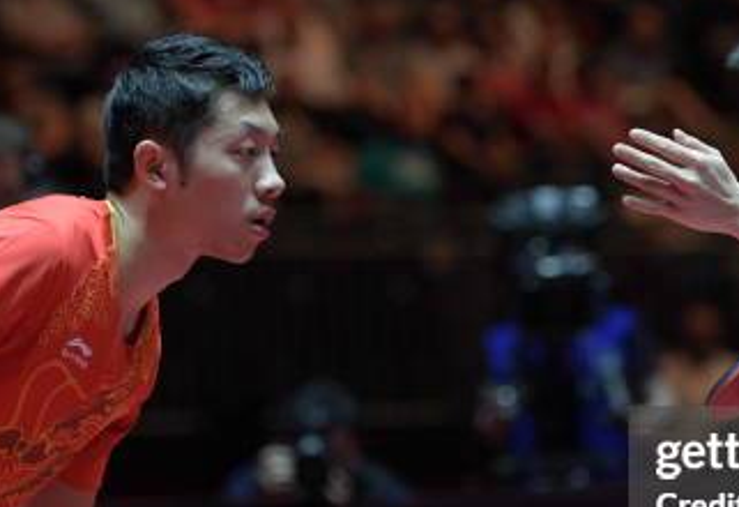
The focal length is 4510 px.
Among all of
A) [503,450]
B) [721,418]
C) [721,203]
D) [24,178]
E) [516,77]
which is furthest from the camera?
[516,77]

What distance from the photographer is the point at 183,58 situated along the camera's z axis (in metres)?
8.22

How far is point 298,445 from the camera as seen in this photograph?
15.2 meters

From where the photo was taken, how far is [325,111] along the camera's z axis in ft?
66.1

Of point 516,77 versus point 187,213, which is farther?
point 516,77

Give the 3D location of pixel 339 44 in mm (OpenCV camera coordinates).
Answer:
(-141, -986, 21372)

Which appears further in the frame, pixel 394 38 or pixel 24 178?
pixel 394 38

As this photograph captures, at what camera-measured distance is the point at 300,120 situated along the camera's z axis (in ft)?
65.2

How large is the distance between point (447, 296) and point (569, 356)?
271cm

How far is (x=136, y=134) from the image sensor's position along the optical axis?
819cm

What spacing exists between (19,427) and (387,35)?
1364 centimetres

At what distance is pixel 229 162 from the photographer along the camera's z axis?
815 centimetres

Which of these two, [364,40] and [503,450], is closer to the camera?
[503,450]

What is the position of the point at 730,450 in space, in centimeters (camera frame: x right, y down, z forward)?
(73, 40, 903)

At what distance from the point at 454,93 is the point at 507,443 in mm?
4814

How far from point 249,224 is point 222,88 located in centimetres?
26

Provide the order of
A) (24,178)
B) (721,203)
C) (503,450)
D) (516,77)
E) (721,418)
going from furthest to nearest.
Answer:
(516,77) > (503,450) > (24,178) > (721,418) > (721,203)

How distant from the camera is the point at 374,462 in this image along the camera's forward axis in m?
17.5

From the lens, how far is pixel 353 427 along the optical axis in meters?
16.5

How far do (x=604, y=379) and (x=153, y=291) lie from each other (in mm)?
7989

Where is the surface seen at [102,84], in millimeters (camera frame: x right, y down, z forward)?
(-1118, -709, 18943)

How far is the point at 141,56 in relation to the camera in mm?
8287

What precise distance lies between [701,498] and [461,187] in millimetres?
10766
